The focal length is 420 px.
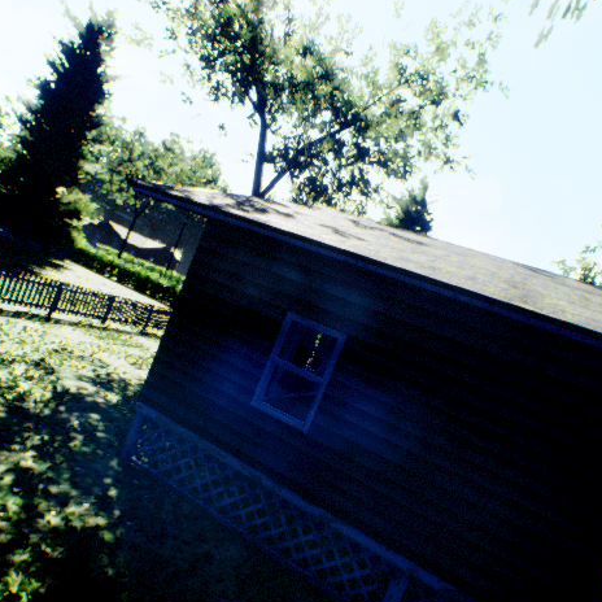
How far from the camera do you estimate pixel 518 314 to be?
4282 millimetres

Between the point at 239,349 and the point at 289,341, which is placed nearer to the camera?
the point at 239,349

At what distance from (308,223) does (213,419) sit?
11.6ft

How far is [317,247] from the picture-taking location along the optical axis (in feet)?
17.2

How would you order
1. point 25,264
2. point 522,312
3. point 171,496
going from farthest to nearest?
point 25,264 → point 171,496 → point 522,312

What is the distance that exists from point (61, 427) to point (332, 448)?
5.10 metres

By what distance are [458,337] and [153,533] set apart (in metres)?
4.97

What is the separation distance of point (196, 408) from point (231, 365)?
3.17 feet

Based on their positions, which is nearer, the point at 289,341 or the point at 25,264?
the point at 289,341

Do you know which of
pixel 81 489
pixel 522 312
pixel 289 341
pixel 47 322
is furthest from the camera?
pixel 47 322

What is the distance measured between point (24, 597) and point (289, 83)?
25044mm

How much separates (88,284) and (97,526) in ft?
91.8

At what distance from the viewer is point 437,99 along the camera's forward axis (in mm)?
20798

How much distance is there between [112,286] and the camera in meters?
35.3

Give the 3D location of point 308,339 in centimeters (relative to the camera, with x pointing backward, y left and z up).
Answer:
(-1309, -24, -126)

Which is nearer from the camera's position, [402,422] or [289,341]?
[402,422]

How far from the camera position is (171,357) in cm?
718

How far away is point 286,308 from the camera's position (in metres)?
6.58

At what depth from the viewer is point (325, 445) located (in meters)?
5.94

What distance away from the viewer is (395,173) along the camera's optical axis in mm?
20590

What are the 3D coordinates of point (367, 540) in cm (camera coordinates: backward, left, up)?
(-538, -92, -328)

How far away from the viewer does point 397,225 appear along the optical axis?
30.5 metres

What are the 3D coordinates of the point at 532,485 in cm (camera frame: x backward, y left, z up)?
(-494, -288, -231)
